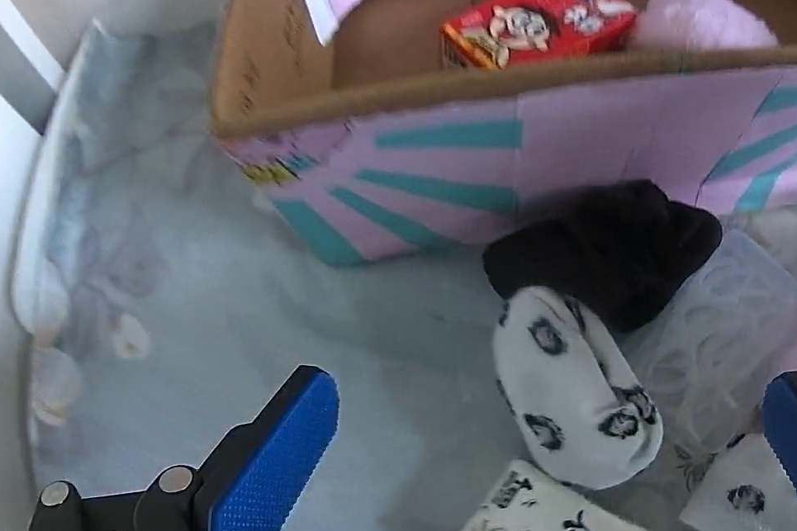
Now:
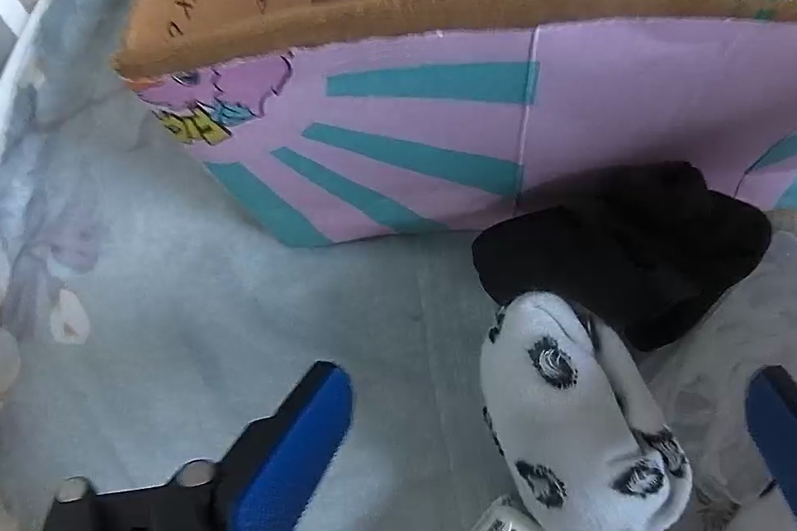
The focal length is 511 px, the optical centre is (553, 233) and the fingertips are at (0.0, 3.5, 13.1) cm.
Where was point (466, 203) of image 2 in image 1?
[474, 221]
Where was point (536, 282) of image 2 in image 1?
[533, 279]
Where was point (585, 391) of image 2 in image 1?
[574, 356]
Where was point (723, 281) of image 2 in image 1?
[684, 272]
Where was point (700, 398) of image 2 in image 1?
[676, 370]
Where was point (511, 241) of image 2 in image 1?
[512, 250]
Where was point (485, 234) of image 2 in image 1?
[491, 247]
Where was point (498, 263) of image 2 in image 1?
[502, 267]
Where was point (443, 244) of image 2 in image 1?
[458, 257]
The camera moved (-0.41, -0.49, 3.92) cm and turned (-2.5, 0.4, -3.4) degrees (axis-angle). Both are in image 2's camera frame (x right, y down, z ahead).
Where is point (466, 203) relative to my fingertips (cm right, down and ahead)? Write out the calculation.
Match in image 1: (474, 221)
Lens distortion: small
Corrected for the turn = (474, 221) rotated by (2.5, -0.4, 3.4) degrees = (472, 194)
Shift in y = 194 − 203 = -9 px, too small to triangulate
Depth ≈ 14.4 cm
Right of the camera = (x − centre x) × depth ÷ focal length = (466 − 553) × 14.4 ÷ 511 = -2.5 cm
Down from the camera = (y − centre y) × depth ÷ focal length = (203 − 233) × 14.4 ÷ 511 = -0.8 cm
Offset = (right, down, depth) − fingertips = (-2.5, -0.8, 14.4) − (0.0, 3.5, 13.1) = (-2.5, -4.3, 1.3) cm
Between the fingers? no
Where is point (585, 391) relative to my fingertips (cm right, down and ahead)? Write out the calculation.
Match in image 1: (574, 356)
Lens distortion: small
Corrected for the turn = (574, 356) rotated by (2.5, -0.4, 3.4) degrees = (564, 334)
Shift in y = 334 − 391 = -57 px
Pixels from centre = 334 − 233 = 101 px
Depth = (focal length × move down − pixels from centre × move ahead) ÷ shift = (511 × (-0.49) − 101 × 3.92) ÷ (-57) = (-250.39 − 395.92) ÷ (-57) = -646.31 ÷ (-57) = 11.3 cm
Right of the camera = (x − centre x) × depth ÷ focal length = (585 − 553) × 11.3 ÷ 511 = 0.7 cm
Down from the camera = (y − centre y) × depth ÷ focal length = (391 − 233) × 11.3 ÷ 511 = 3.5 cm
Offset = (right, down, depth) − fingertips = (0.7, 3.5, 11.3) − (0.0, 3.5, 13.1) = (0.7, 0.0, -1.8) cm
Between the fingers? yes
